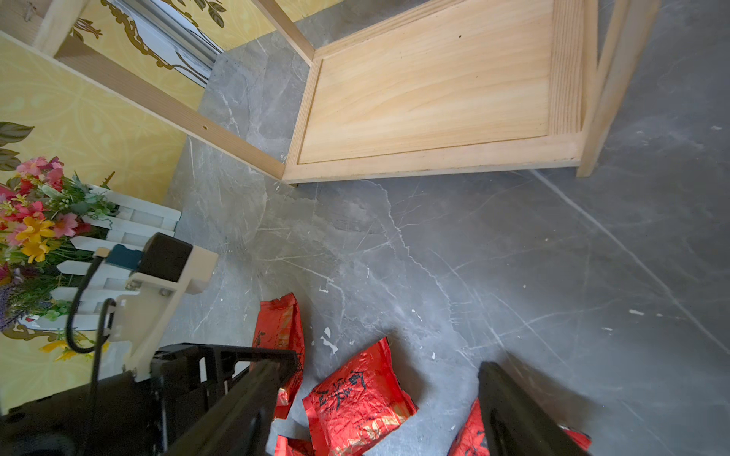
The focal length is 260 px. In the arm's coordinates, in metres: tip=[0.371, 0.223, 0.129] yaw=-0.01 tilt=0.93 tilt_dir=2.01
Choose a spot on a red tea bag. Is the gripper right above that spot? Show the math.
Red tea bag: at (470, 442)
Spot straight below the gripper: (455, 352)
Offset right in the image ≈ 0.009 m
Offset up in the image ≈ -0.046 m
Image right, in the arm's axes = (cos(yaw), sin(yaw)) = (cos(-0.01), sin(-0.01)) = (1.000, -0.010)
Image up, in the arm's axes = (-sin(yaw), cos(yaw)) = (0.010, 1.000)
Move = offset right * image right + offset up * image up = 0.009 * (1.000, -0.010) + (-0.046) * (0.010, 1.000) = (0.009, -0.046) m
New position = tip + move = (0.371, 0.223) + (0.009, -0.046) = (0.380, 0.177) m
Distance to move = sqrt(0.009^2 + (-0.046)^2) = 0.047 m
Lined up (within 0.02 m)? 0.047 >= 0.02, so no
